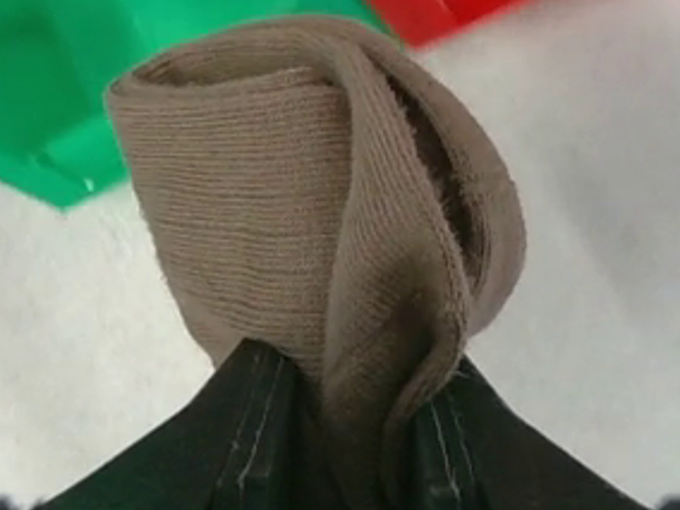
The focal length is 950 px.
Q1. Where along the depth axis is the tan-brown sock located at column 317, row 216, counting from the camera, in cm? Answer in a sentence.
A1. Seen from the camera, the tan-brown sock located at column 317, row 216 lies at a depth of 13 cm.

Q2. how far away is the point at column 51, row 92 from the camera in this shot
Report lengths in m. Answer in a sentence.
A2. The distance from the camera to the point at column 51, row 92 is 0.29 m.

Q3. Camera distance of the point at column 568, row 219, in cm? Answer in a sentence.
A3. The estimated depth of the point at column 568, row 219 from the camera is 29 cm.

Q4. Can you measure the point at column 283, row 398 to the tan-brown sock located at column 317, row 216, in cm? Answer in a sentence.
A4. Going straight from the point at column 283, row 398 to the tan-brown sock located at column 317, row 216 covers 3 cm.

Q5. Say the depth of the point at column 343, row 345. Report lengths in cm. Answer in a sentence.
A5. Seen from the camera, the point at column 343, row 345 lies at a depth of 12 cm.

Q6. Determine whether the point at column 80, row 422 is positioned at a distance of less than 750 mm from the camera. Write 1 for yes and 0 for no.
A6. 1

